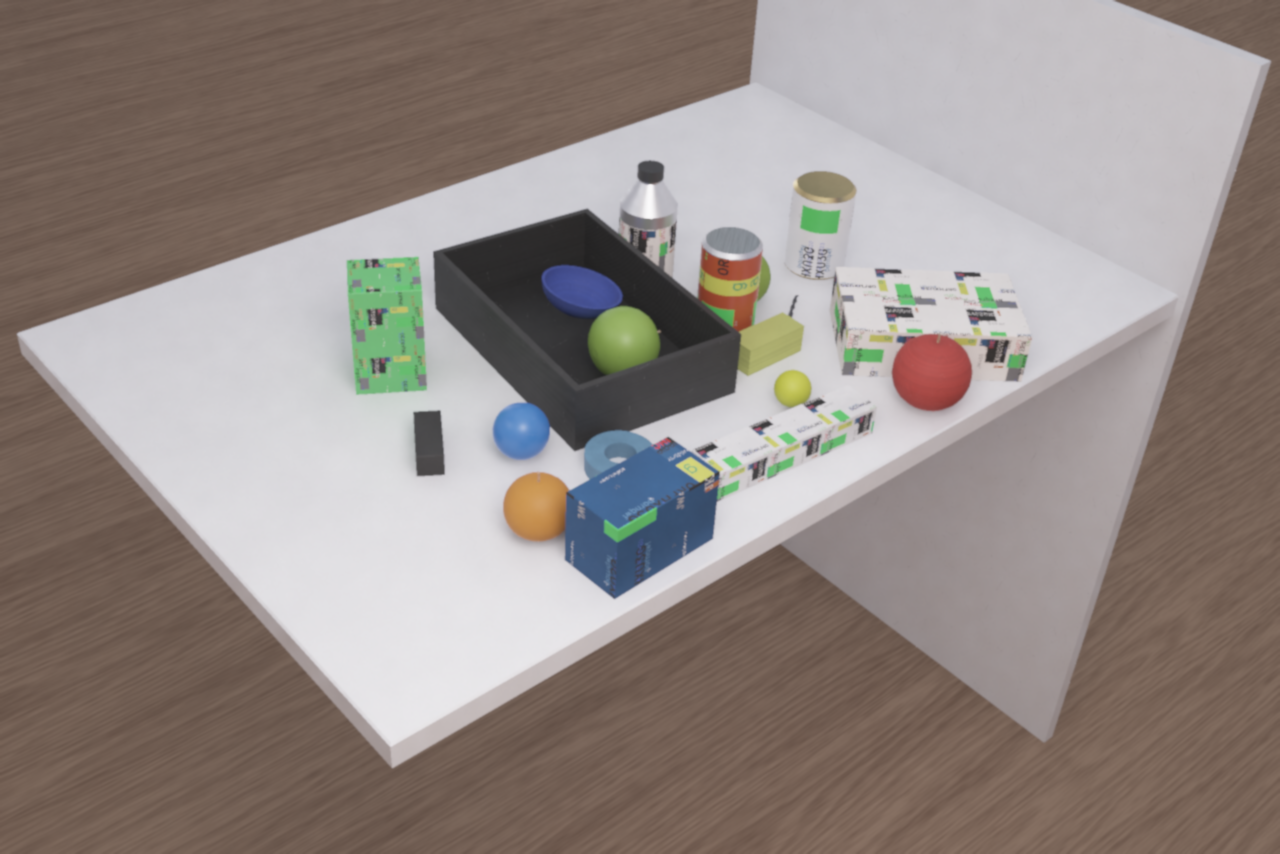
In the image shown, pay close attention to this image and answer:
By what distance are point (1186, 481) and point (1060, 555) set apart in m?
0.82

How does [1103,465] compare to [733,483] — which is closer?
[733,483]

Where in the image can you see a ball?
(792, 388)

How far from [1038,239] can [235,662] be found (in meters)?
1.35

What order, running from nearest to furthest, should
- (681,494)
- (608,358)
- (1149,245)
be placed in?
(681,494) < (608,358) < (1149,245)

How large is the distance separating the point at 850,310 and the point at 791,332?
2.66 inches

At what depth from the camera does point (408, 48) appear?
4165 millimetres

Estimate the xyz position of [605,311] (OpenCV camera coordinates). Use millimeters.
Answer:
(-36, -122, 1566)

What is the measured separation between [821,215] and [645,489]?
0.54 m

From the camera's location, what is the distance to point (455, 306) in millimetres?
1629

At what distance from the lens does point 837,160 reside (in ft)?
6.61

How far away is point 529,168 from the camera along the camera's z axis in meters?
1.96

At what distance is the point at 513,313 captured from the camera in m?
1.67

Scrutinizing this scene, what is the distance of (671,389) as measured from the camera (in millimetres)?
1518

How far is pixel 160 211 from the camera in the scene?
11.116ft

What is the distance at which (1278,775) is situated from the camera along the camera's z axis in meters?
2.23

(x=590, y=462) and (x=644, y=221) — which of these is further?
(x=644, y=221)

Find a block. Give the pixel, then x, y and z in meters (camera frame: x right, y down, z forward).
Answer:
[429,443], at (-0.204, 0.016, 1.444)

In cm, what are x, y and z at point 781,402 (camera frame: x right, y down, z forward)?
(14.7, -2.6, 155.0)
